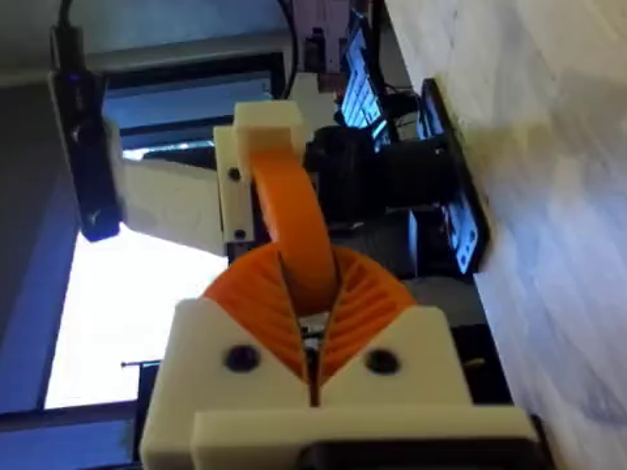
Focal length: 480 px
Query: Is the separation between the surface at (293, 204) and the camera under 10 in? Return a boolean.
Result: true
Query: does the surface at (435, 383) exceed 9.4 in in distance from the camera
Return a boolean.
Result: false
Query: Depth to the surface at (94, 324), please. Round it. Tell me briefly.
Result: Looks like 100 in.
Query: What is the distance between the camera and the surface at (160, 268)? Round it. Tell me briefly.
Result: About 109 in from the camera.
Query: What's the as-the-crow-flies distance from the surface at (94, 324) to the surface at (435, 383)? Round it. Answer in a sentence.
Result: They're about 107 in apart.
